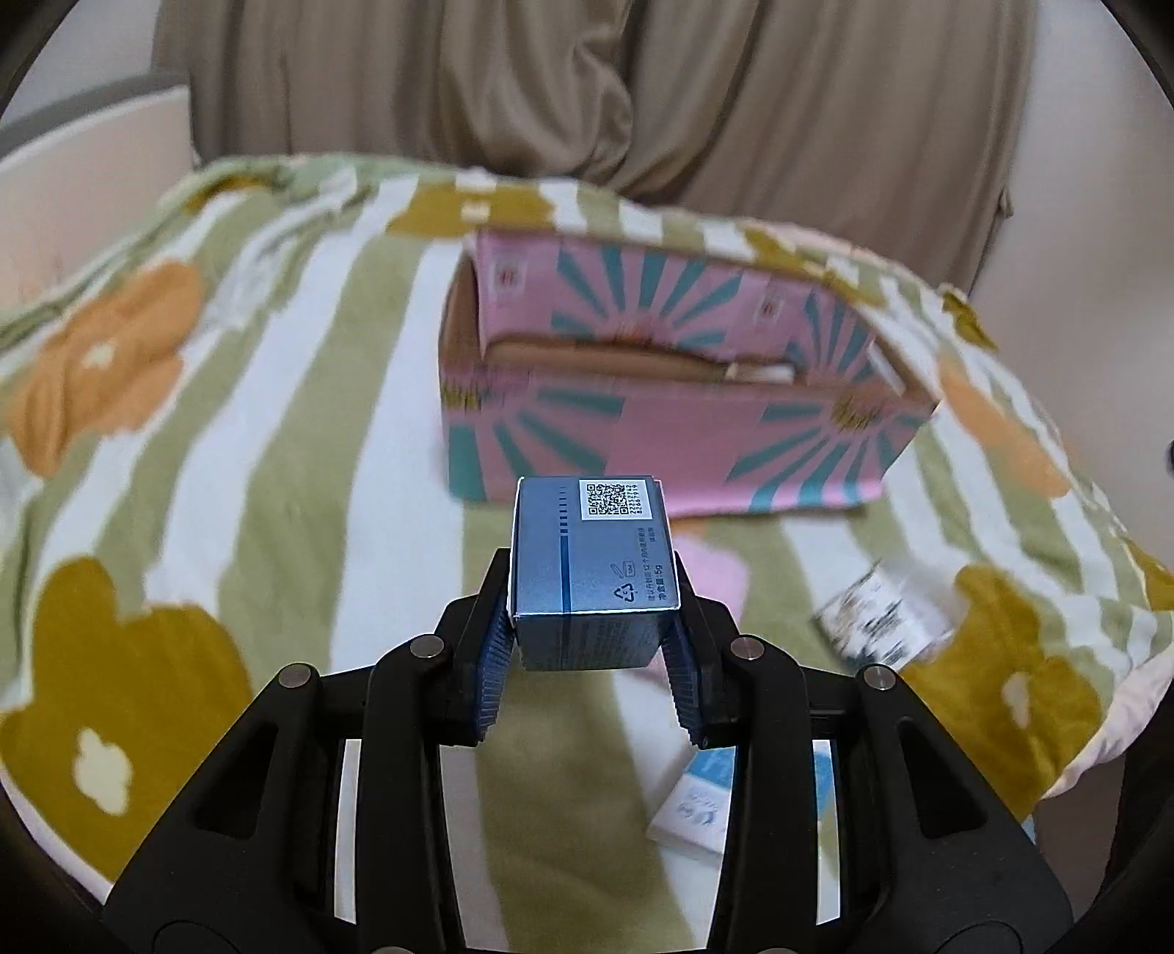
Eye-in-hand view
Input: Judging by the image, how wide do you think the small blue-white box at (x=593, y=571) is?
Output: Probably around 3.7 centimeters.
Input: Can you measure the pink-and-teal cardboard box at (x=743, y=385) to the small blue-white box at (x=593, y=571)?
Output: Around 15.9 centimeters, point to point.
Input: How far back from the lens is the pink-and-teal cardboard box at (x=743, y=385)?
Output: Estimated at 22.3 centimeters.
